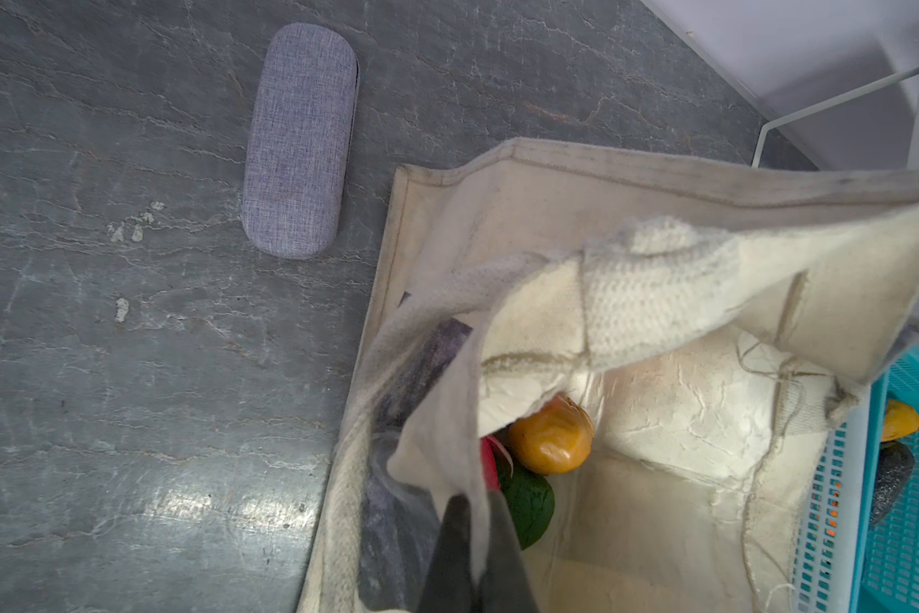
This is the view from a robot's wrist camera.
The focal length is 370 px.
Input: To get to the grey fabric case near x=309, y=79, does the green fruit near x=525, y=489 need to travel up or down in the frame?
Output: up
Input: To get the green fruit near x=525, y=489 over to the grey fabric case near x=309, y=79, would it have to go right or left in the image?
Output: left
